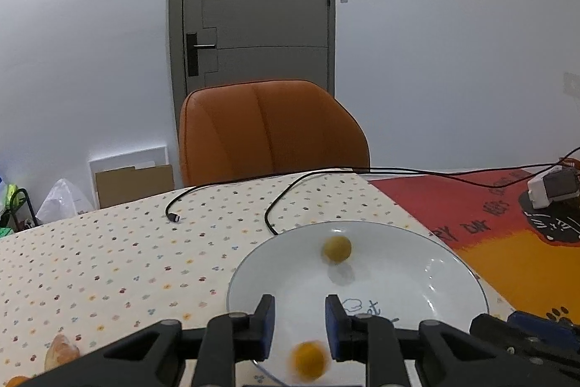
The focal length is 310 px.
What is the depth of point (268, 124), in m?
0.668
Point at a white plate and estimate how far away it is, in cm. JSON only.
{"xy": [399, 276], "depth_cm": 28.4}
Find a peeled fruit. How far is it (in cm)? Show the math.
Location: (338, 246)
Edges: (325, 241), (349, 255)
Size in the image = √((349 − 325)² + (255 − 241)²) = 28 px
Actual size ≈ 2.7 cm
Depth = focal length × actual size ÷ size in the image = 310 × 2.7 ÷ 28 = 29.9 cm
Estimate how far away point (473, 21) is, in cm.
66.8
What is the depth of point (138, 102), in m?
1.322
